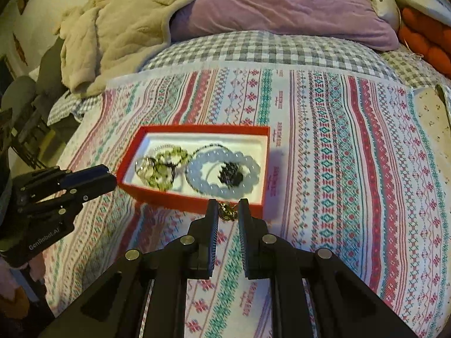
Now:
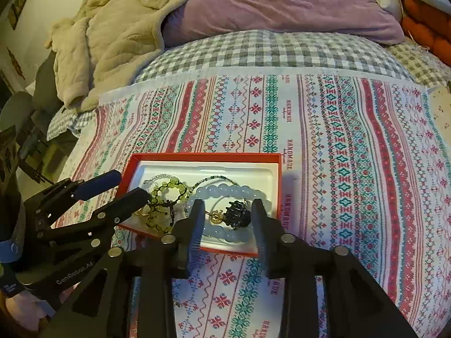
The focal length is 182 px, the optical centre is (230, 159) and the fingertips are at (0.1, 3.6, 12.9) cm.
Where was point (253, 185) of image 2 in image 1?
[245, 152]
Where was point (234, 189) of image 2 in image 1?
[228, 154]
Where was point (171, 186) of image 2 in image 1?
[173, 155]
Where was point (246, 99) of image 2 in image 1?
[243, 88]
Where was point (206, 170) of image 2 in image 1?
[206, 141]
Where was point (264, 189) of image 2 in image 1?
[255, 156]
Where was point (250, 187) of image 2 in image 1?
[243, 153]
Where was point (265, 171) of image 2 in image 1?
[256, 142]
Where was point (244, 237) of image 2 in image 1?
[235, 193]
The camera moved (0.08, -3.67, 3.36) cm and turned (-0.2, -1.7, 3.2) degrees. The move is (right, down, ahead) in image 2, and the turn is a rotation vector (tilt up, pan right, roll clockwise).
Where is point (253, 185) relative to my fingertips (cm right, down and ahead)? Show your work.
Same point in image 1: (245, 152)
Lens distortion: small
Corrected for the turn = (245, 152) rotated by (0.2, 1.7, -3.2) degrees = (250, 150)
Shift in y = 150 - 185 = -35 px
Pixels from centre = 150 - 159 = -9 px
Depth = (focal length · move down - pixels from centre · move ahead) / shift = (182 · (-3.67) - (-9) · 3.36) / (-35) = (-667.94 - (-30.24)) / (-35) = -637.7 / (-35) = 18.2 cm
Right of the camera = (x - centre x) · depth / focal length = (253 - 230) · 18.2 / 182 = 2.3 cm
Down from the camera = (y - centre y) · depth / focal length = (185 - 159) · 18.2 / 182 = 2.6 cm
Offset = (right, down, depth) - fingertips = (2.3, 2.6, 18.2) - (0.1, 3.6, 12.9) = (2.2, -1.0, 5.3) cm
Between the fingers? no
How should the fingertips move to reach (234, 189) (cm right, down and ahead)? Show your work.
Same point in image 1: (228, 154)
Lens distortion: small
Corrected for the turn = (228, 154) rotated by (0.2, 1.7, -3.2) degrees = (233, 153)
Shift in y = 153 - 189 = -36 px
Pixels from centre = 153 - 159 = -6 px
Depth = (focal length · move down - pixels from centre · move ahead) / shift = (182 · (-3.67) - (-6) · 3.36) / (-36) = (-667.94 - (-20.16)) / (-36) = -647.78 / (-36) = 18.0 cm
Right of the camera = (x - centre x) · depth / focal length = (234 - 230) · 18.0 / 182 = 0.4 cm
Down from the camera = (y - centre y) · depth / focal length = (189 - 159) · 18.0 / 182 = 3.0 cm
Offset = (right, down, depth) - fingertips = (0.4, 3.0, 18.0) - (0.1, 3.6, 12.9) = (0.3, -0.6, 5.1) cm
Between the fingers? no
